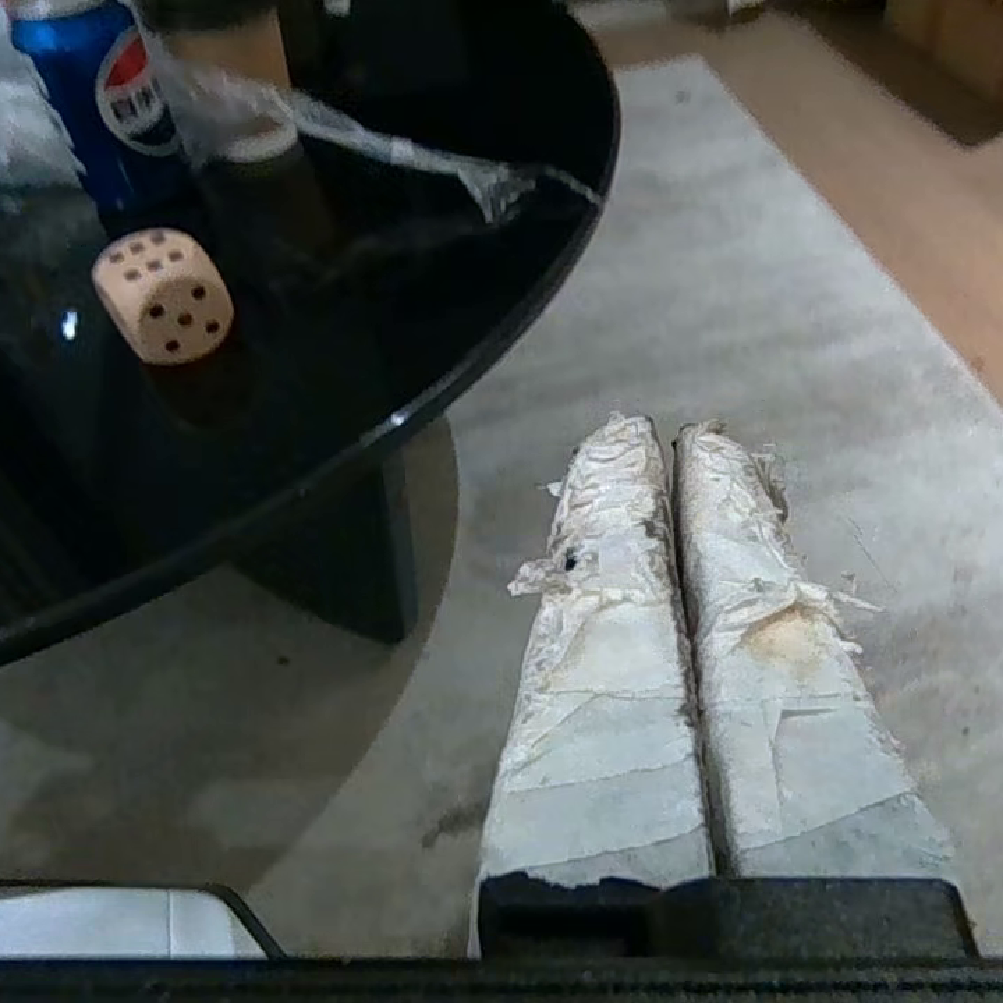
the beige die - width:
5.5 cm
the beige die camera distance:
43.4 cm
